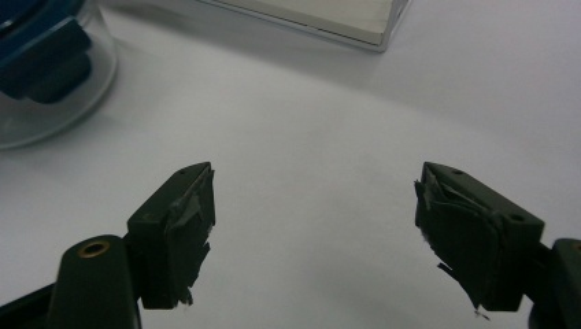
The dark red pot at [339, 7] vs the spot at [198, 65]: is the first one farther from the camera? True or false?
No dark red pot in this image.
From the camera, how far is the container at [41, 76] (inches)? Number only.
7.4
